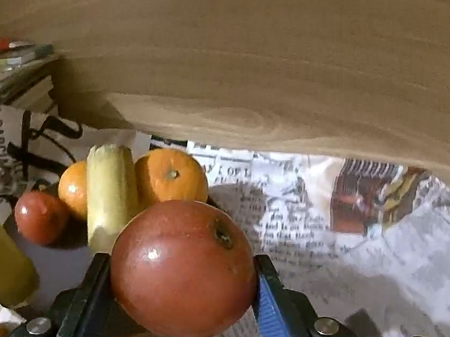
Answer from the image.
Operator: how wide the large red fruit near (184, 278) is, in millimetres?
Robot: 46 millimeters.
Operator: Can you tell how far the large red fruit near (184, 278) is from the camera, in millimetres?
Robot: 94 millimeters.
